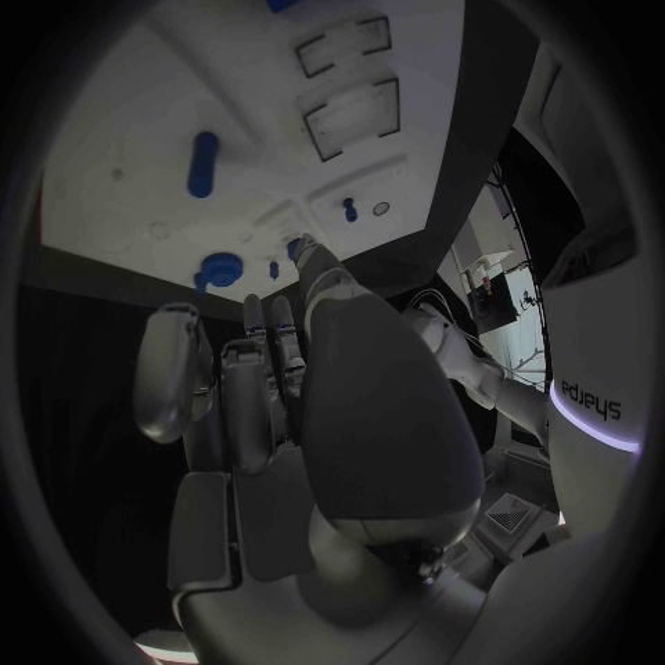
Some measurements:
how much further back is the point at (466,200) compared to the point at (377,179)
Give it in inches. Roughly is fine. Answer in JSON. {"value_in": 2}
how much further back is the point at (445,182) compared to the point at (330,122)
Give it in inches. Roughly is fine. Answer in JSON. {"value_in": 4}
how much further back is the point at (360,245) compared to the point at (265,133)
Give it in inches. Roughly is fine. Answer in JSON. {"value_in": 8}
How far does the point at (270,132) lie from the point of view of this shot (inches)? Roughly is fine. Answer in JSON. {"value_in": 4}
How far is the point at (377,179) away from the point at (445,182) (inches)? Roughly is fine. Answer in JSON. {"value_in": 4}
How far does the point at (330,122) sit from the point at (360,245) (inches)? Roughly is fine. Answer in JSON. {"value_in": 8}
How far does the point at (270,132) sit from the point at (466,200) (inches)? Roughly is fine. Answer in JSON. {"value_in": 12}
